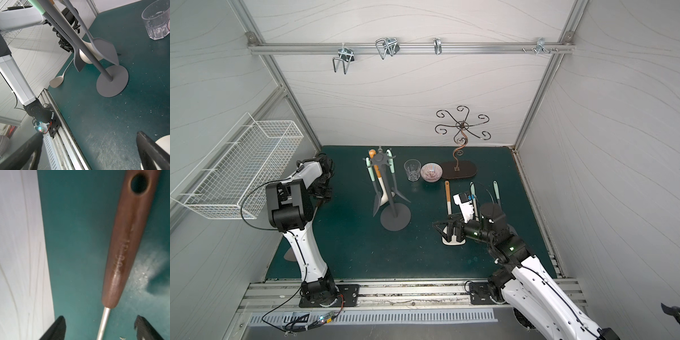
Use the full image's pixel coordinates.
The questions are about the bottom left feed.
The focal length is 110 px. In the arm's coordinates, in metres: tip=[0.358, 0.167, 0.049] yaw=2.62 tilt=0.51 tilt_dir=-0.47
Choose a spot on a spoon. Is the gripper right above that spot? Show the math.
Spoon: at (126, 248)
Spot straight below the gripper: (110, 306)
Error right in the picture ≈ 0.010 m
Error up in the picture ≈ 0.057 m
Picture right, in the arm's axes = (cos(yaw), sin(yaw)) = (cos(2.62), sin(2.62)) = (-0.867, 0.498)
Picture up, in the arm's axes = (-sin(yaw), cos(yaw)) = (-0.498, -0.867)
Move = error right × picture right + error up × picture up = 0.010 × (-0.867, 0.498) + 0.057 × (-0.498, -0.867) = (-0.037, -0.044) m
Goal = tip + move = (0.358, 0.167) + (-0.037, -0.044) = (0.321, 0.123) m
Length of the move = √((-0.037)² + (-0.044)²) = 0.057 m
Lined up (within 0.02 m)? 0.057 ≥ 0.02, so no
